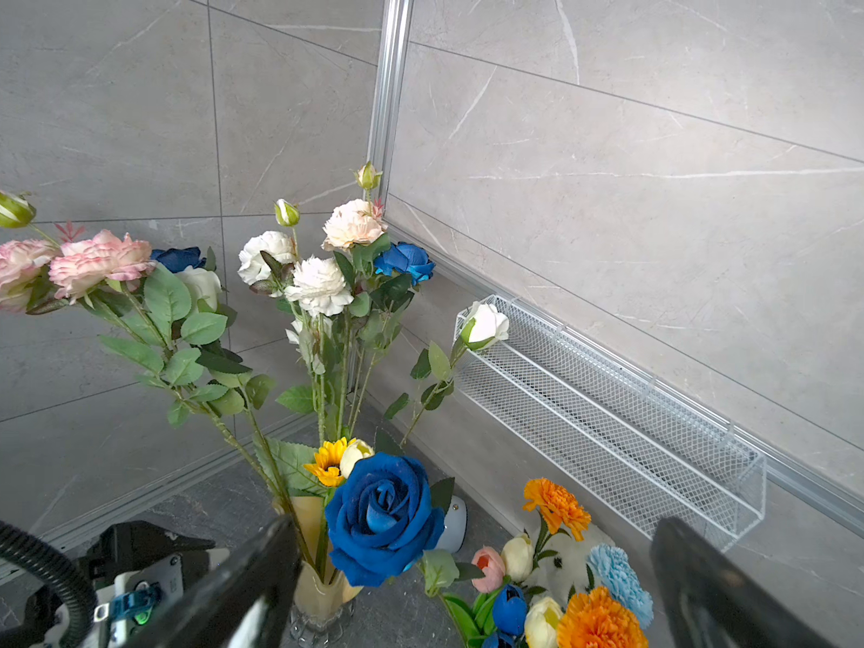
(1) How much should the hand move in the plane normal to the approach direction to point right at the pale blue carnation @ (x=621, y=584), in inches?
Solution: Right by 5.0 in / down by 10.3 in.
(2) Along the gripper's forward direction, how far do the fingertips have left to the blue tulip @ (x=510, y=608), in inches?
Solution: 4.9 in.
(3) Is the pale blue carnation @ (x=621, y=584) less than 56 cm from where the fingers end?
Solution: Yes.
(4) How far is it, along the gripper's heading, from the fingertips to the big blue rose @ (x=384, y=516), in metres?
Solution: 0.081 m.
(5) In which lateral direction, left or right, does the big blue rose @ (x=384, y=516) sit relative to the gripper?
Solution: Left.
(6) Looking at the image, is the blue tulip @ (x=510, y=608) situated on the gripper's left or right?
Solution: Right.
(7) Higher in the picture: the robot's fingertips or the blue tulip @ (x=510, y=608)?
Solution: The robot's fingertips.
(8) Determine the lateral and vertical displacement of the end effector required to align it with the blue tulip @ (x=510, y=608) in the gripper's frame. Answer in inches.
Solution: Right by 0.9 in / down by 10.8 in.
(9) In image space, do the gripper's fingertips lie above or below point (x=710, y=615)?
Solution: Above.
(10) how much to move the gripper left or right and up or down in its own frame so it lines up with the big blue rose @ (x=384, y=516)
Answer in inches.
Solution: Left by 2.3 in / down by 4.0 in.
